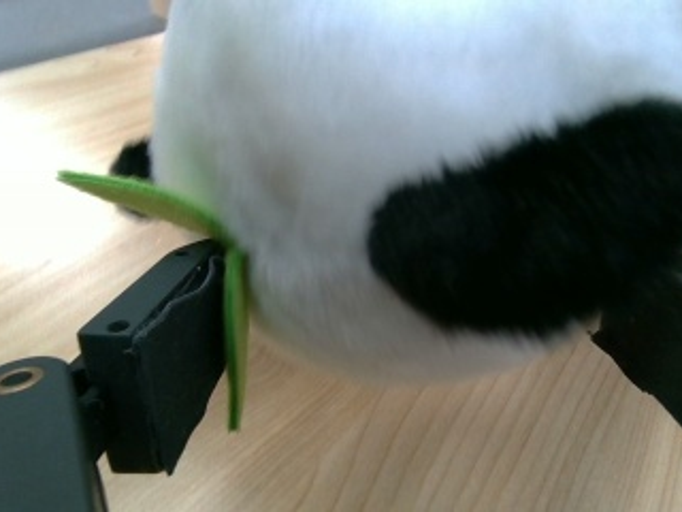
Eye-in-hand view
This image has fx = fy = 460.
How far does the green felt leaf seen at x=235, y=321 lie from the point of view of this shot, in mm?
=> 93 mm
